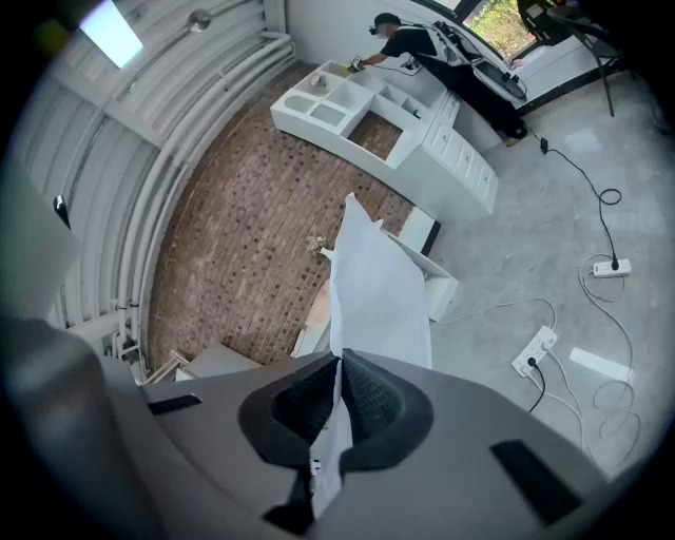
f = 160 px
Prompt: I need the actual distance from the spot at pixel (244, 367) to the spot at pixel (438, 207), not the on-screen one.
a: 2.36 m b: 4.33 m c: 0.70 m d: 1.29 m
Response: a: 2.36 m

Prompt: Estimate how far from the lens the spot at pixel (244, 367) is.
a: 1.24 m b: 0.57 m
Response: a: 1.24 m

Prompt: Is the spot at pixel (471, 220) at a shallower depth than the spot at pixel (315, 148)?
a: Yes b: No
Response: a: Yes

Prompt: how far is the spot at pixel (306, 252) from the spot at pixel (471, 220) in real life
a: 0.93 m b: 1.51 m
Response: b: 1.51 m

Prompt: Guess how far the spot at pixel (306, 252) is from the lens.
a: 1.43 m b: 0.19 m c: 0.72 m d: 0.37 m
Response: a: 1.43 m

